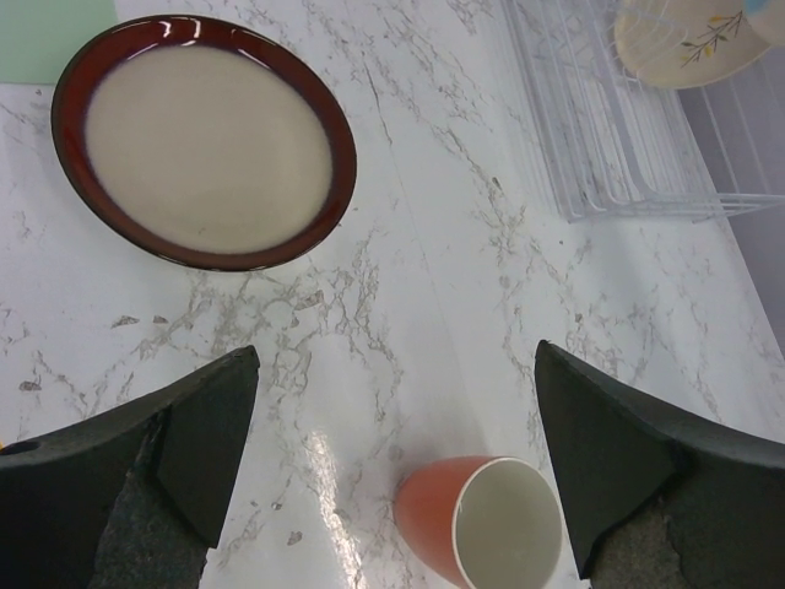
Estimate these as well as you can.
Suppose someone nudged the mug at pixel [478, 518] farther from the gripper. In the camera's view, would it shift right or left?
right

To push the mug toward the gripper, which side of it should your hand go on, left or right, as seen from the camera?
right

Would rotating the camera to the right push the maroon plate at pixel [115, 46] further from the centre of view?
yes

